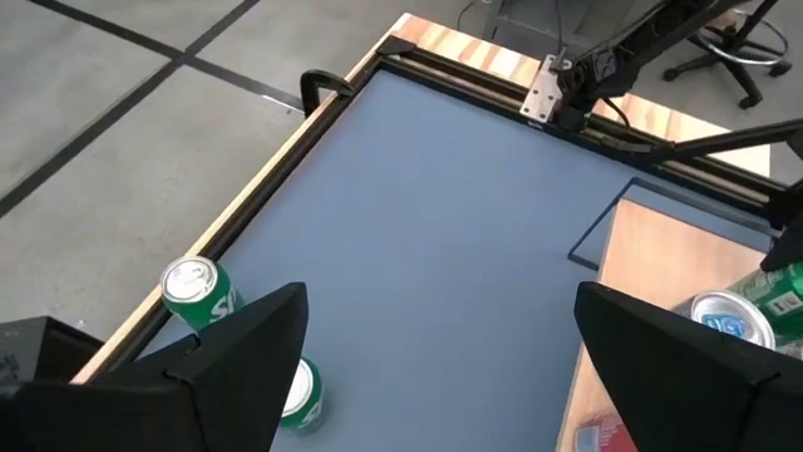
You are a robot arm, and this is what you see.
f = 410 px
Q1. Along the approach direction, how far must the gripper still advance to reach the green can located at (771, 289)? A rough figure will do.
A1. 17 centimeters

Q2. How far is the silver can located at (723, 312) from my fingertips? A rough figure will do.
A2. 27 centimeters

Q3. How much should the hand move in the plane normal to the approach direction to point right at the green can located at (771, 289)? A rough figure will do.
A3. Right 26 centimeters, then down 9 centimeters

